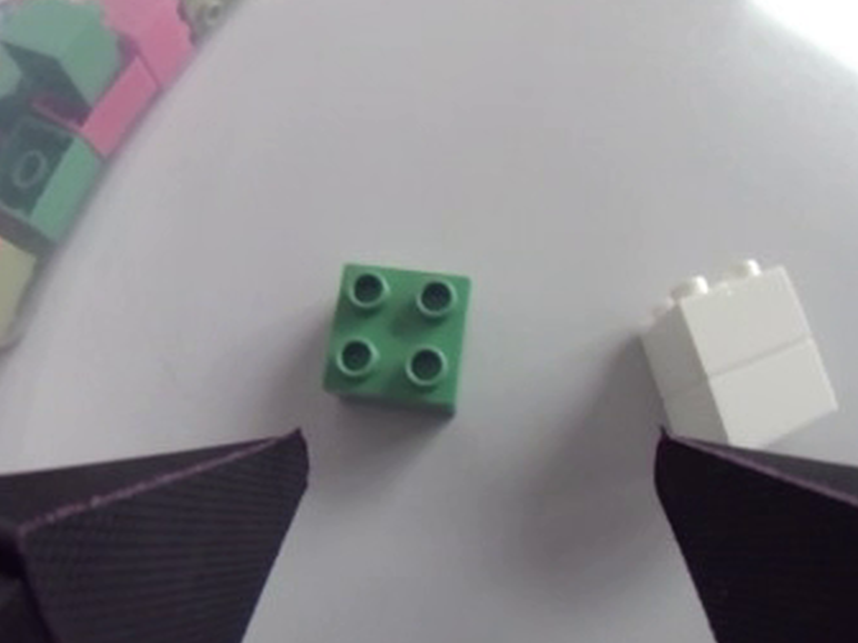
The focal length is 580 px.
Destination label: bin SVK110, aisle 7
1. Check which of the green brick seen at (397, 340) and the table seen at (529, 113) is farther from the camera.
The table.
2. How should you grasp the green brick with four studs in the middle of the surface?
Grip it firmly by two opposite flat sides, below the studs.
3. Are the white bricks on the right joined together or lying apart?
Joined together
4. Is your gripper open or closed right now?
It is open
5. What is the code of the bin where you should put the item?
The bin code is SVK110.
6. Width across the green brick seen at (397, 340), please.
3 cm.
